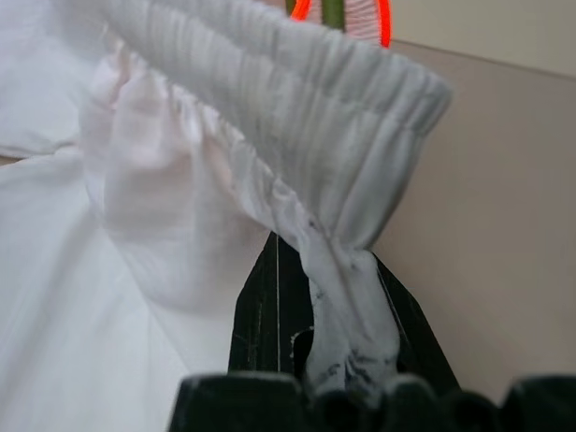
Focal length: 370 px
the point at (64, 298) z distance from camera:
7.4 in
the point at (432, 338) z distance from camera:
2.5 in
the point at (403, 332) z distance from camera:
2.5 in
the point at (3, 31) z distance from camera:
9.8 in
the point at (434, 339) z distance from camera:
2.5 in
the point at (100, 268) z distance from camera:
7.5 in
